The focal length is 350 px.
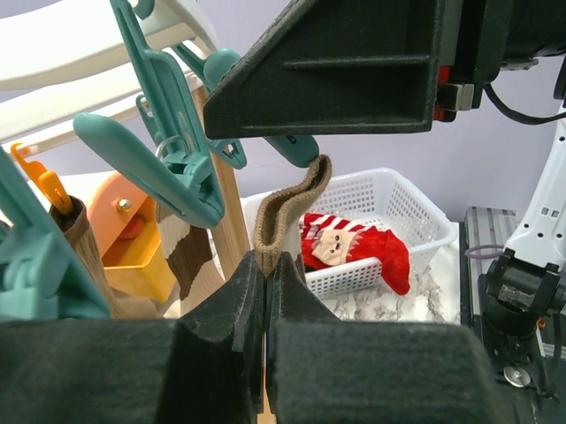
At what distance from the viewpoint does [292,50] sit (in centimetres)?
11.7

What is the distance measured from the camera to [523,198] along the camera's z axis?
71.6 centimetres

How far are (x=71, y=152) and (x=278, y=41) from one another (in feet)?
2.28

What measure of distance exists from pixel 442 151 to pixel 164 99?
70.2 centimetres

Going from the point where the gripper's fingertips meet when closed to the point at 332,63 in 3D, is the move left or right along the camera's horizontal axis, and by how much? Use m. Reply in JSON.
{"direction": "right", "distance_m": 0.022}

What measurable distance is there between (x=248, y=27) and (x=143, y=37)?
2.194 feet

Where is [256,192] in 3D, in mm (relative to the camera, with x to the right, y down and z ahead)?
(-79, -67, 949)

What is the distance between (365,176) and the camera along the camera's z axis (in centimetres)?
74.9

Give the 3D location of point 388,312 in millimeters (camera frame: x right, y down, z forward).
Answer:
(172, 161, 580)

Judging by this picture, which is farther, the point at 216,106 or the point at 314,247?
the point at 314,247

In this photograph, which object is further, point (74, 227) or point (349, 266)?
point (349, 266)

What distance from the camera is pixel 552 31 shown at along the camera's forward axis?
0.13 m

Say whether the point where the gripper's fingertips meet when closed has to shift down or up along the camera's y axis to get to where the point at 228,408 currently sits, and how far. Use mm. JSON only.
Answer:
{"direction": "down", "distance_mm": 17}

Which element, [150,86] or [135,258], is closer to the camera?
[150,86]

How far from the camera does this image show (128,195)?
1.893 ft

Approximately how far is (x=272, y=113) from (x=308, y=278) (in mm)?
428

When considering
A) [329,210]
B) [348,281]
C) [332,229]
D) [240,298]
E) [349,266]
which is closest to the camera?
[240,298]

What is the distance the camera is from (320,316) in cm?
7.9

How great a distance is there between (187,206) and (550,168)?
0.45 meters

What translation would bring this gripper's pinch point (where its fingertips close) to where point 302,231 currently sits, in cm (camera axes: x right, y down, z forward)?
(4.1, 1.2, 55.5)

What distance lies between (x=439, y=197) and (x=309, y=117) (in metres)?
0.74

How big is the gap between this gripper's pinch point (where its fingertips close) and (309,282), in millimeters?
410

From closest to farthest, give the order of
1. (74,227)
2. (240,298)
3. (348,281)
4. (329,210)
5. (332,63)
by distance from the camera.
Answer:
1. (240,298)
2. (332,63)
3. (74,227)
4. (348,281)
5. (329,210)

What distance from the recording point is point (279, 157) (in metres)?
0.86

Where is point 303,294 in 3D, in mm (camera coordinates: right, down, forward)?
(5, 21, 95)

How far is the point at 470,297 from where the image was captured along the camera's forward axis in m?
0.59

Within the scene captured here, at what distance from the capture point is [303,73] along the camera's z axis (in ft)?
0.39
